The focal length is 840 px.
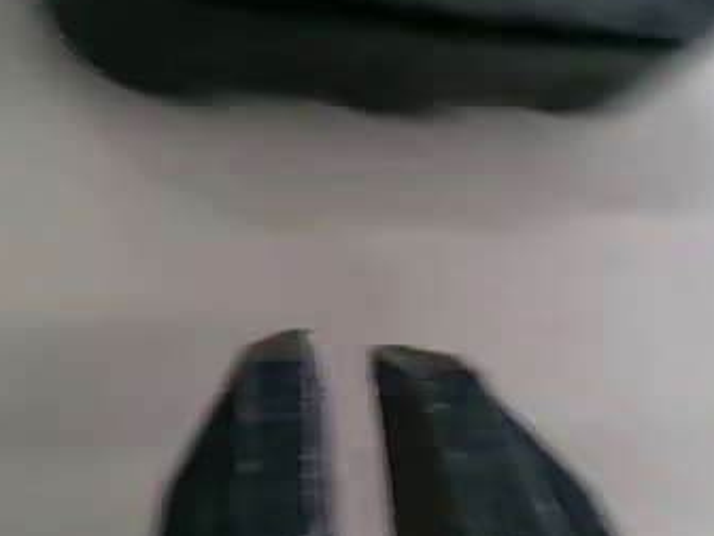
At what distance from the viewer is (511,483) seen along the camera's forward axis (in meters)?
0.070

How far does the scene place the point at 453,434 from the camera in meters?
0.076

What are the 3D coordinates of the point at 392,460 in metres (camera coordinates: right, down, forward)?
(0.004, 0.020, 0.088)

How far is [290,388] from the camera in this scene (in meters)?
0.085

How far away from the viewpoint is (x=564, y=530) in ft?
0.221

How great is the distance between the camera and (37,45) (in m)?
0.133

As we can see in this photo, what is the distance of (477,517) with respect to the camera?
66 millimetres

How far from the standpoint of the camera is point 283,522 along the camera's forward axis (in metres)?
0.065

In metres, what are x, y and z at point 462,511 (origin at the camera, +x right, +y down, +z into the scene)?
(0.009, 0.019, 0.067)

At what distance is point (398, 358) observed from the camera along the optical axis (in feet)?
0.317

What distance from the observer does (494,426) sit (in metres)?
0.078
